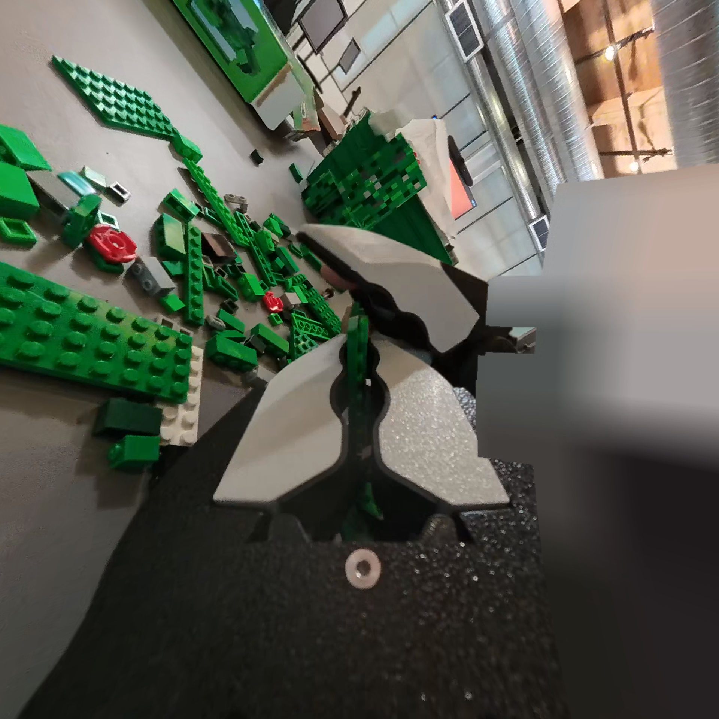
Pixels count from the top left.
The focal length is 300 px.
[INFO] 3D dist the grey table located at column 58, row 564 to the box located at column 241, row 46 (cm): 52
[INFO] 3D dist the thin green plate located at column 358, row 373 to the built green block located at column 366, row 182 (cm): 33
[INFO] 3D dist the large green baseplate located at column 97, row 342 to the surface at column 161, row 287 (cm): 4
[INFO] 3D dist the surface at column 371, row 248 to the surface at column 253, row 513 (cm): 8
